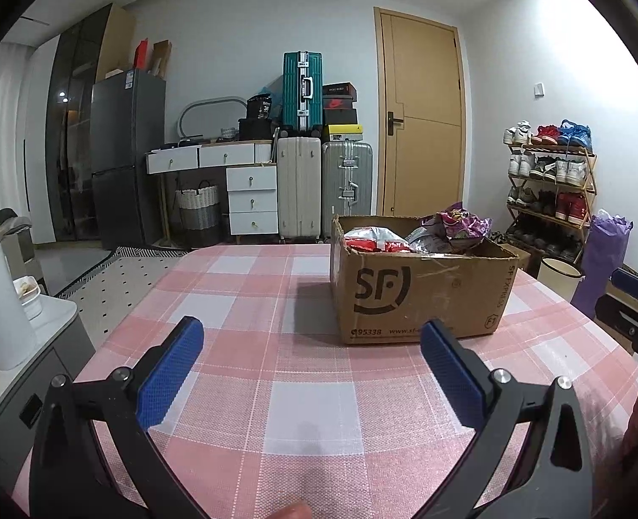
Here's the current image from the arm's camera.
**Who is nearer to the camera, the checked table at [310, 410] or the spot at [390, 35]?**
the checked table at [310, 410]

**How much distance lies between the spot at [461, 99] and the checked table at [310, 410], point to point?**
3.53 meters

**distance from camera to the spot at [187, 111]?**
2.11 meters

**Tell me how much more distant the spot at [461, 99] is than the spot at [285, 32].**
0.54 meters

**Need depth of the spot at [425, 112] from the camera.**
2.47 meters

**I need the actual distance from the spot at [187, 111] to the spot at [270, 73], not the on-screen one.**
0.94 meters

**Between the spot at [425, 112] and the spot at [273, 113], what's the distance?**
1.72 meters

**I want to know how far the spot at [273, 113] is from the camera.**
2.13 meters

